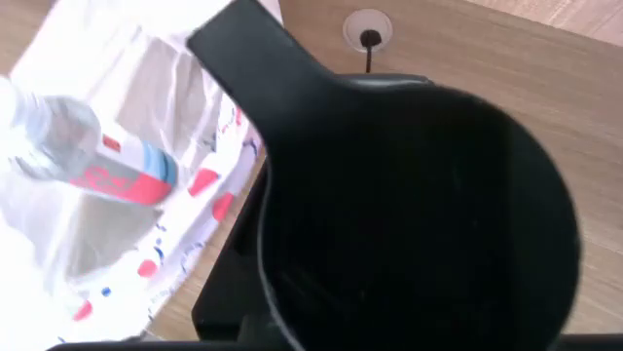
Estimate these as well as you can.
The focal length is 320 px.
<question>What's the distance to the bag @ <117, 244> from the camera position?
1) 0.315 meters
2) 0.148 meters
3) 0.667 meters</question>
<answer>1</answer>
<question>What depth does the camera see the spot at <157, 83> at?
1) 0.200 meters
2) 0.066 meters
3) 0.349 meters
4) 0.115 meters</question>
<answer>3</answer>
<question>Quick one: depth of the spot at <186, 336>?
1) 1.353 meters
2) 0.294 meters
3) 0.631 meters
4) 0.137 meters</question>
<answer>2</answer>
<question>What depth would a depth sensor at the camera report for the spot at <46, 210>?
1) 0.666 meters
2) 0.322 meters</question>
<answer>2</answer>
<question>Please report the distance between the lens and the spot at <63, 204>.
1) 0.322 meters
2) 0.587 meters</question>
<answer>1</answer>
